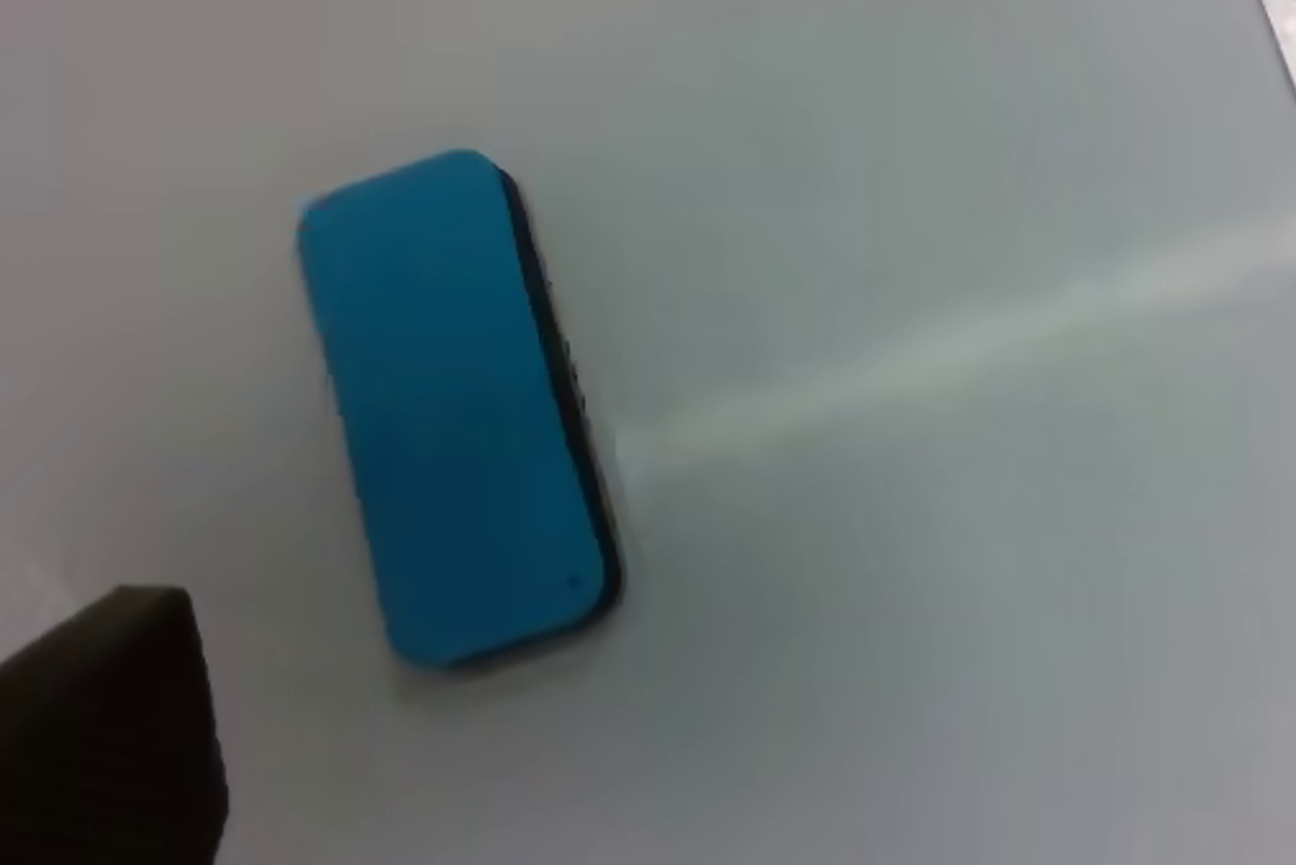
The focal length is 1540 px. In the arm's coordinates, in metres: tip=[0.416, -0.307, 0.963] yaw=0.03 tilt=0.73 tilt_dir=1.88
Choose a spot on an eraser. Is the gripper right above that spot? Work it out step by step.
Eraser: at (458, 406)
Where the gripper would land: (1087, 795)
Error right in the picture ≈ -0.141 m
Error up in the picture ≈ 0.089 m
Picture right, in the arm's axes = (cos(yaw), sin(yaw)) = (cos(0.03), sin(0.03)) = (1.000, 0.030)
Picture up, in the arm's axes = (-sin(yaw), cos(yaw)) = (-0.030, 1.000)
Move = error right · picture right + error up · picture up = -0.141 · (1.000, 0.030) + 0.089 · (-0.030, 1.000) = (-0.144, 0.085) m
Goal = tip + move = (0.416, -0.307) + (-0.144, 0.085) = (0.272, -0.222) m
Length of the move = √((-0.144)² + 0.085²) = 0.167 m
Lined up (within 0.02 m)? 0.167 ≥ 0.02, so no
